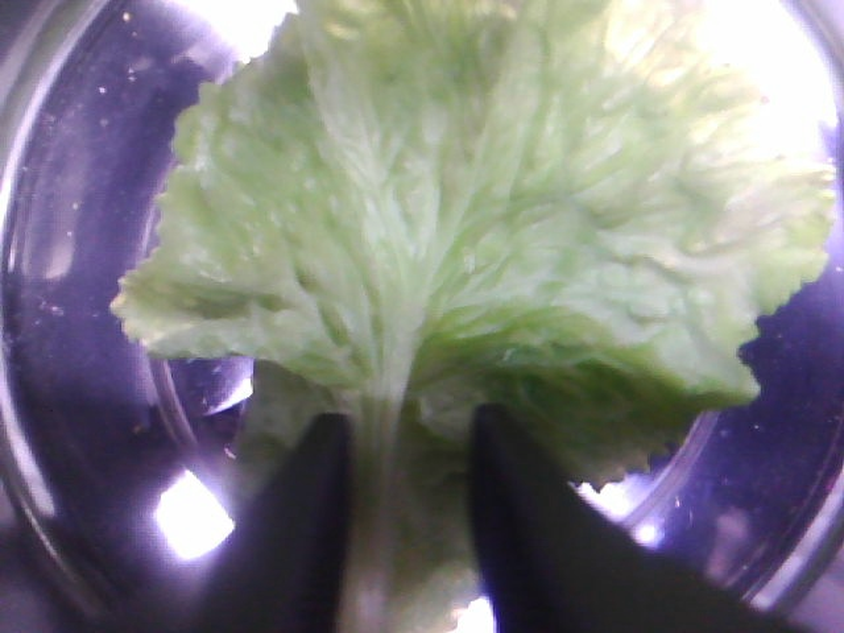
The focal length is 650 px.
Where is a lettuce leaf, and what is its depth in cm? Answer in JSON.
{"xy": [488, 224], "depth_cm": 11.3}
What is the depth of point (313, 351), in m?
0.116
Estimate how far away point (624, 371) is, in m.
0.116
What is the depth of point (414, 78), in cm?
10.9
